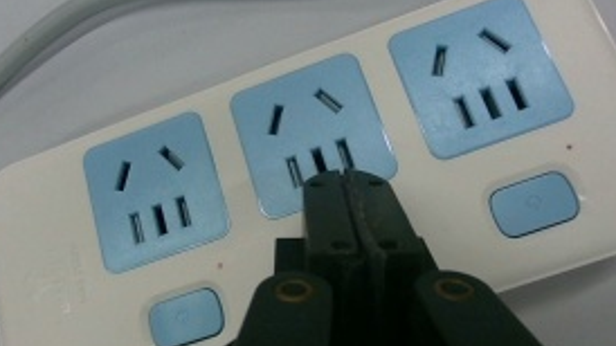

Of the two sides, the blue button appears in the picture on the right.
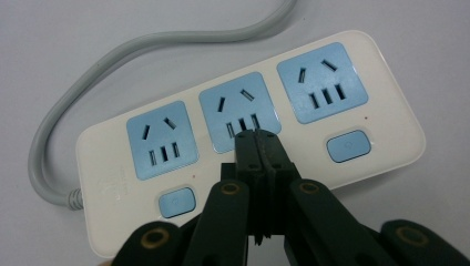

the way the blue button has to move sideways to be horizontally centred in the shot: left.
